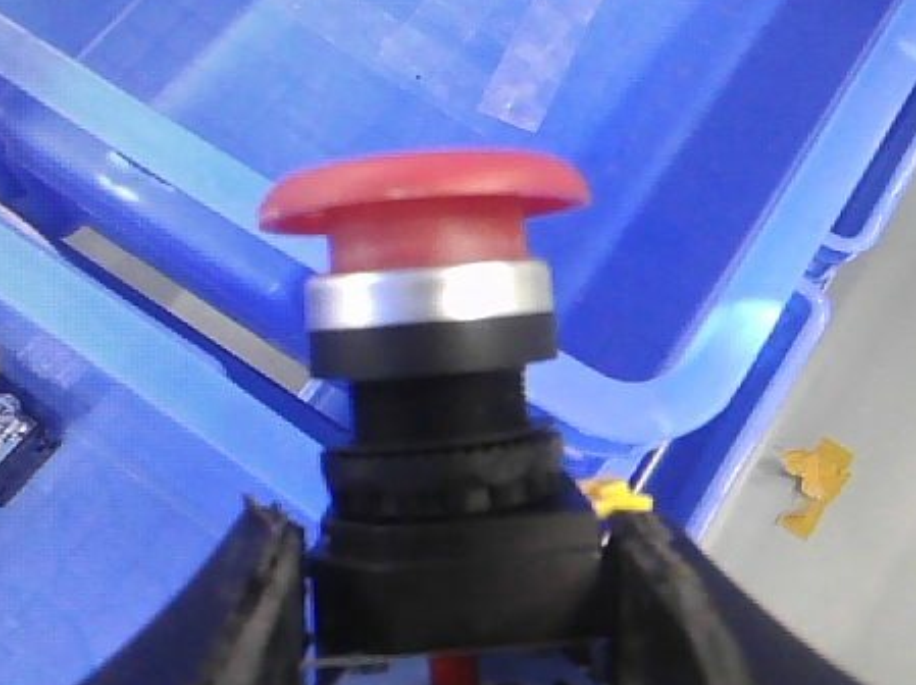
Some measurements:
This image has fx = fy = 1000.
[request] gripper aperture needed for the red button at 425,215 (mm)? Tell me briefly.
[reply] In reality, the red button at 425,215 is 12 mm wide.
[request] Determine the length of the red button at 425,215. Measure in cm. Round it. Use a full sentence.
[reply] A ruler laid along the red button at 425,215 would read about 4 cm.
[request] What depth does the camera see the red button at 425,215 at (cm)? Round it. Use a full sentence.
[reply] The estimated depth of the red button at 425,215 from the camera is 11 cm.
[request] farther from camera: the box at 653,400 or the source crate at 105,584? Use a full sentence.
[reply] Checking the box at 653,400 against the source crate at 105,584, the farther from the camera turns out to be the source crate.
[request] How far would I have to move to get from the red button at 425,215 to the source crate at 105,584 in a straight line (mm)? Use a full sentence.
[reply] distance from the red button at 425,215 to the source crate at 105,584 is roughly 312 mm
